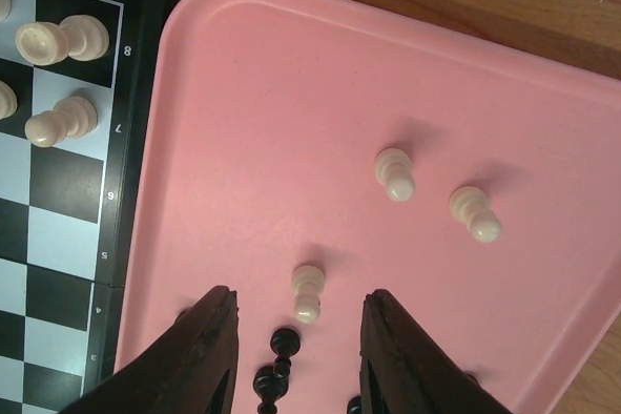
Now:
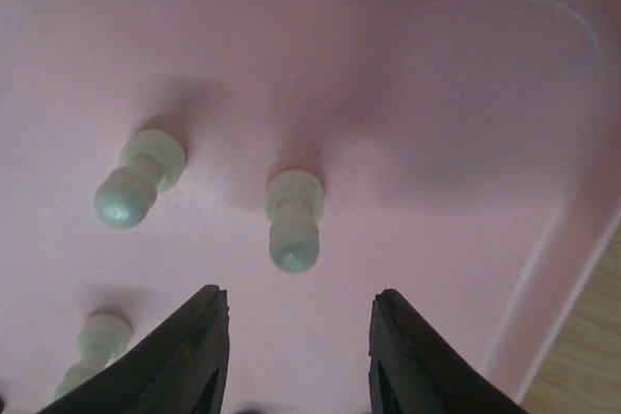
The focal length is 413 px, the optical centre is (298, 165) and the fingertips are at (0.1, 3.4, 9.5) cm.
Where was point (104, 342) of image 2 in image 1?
[315, 281]
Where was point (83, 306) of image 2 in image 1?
[298, 257]
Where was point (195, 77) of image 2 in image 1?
[432, 123]
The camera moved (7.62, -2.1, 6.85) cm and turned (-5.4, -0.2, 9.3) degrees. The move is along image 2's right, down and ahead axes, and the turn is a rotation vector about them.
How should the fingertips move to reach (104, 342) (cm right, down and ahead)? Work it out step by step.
In image 1: (315, 281)
Lens distortion: small
Corrected for the turn = (315, 281) rotated by (5.4, 0.2, -9.3) degrees = (331, 236)
Disparity in x = 331 - 104 = 227 px
Pixels from centre = 331 - 298 = 33 px
Depth = (focal length * move right - pixels from centre * move ahead) / disparity = (413 * 7.62 - 33 * 6.85) / 227 = (3147.06 - 226.05) / 227 = 2921.01 / 227 = 12.9 cm
Right of the camera = (x - centre x) * depth / focal length = (104 - 298) * 12.9 / 413 = -6.1 cm
Down from the camera = (y - centre y) * depth / focal length = (342 - 165) * 12.9 / 413 = 5.5 cm
Offset = (right, down, depth) - fingertips = (-6.1, 5.5, 12.9) - (0.1, 3.4, 9.5) = (-6.2, 2.1, 3.4) cm
Between the fingers? no
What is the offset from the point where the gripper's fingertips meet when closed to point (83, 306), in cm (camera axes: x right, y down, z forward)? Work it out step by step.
In image 1: (298, 257)
Lens distortion: small
Corrected for the turn = (298, 257) rotated by (5.4, 0.2, -9.3) degrees = (311, 216)
Disparity in x = 311 - 83 = 228 px
Pixels from centre = 311 - 298 = 13 px
Depth = (focal length * move right - pixels from centre * move ahead) / disparity = (413 * 7.62 - 13 * 6.85) / 228 = (3147.06 - 89.05) / 228 = 3058.01 / 228 = 13.4 cm
Right of the camera = (x - centre x) * depth / focal length = (83 - 298) * 13.4 / 413 = -7.0 cm
Down from the camera = (y - centre y) * depth / focal length = (306 - 165) * 13.4 / 413 = 4.6 cm
Offset = (right, down, depth) - fingertips = (-7.0, 4.6, 13.4) - (0.1, 3.4, 9.5) = (-7.1, 1.2, 3.9) cm
Between the fingers? no
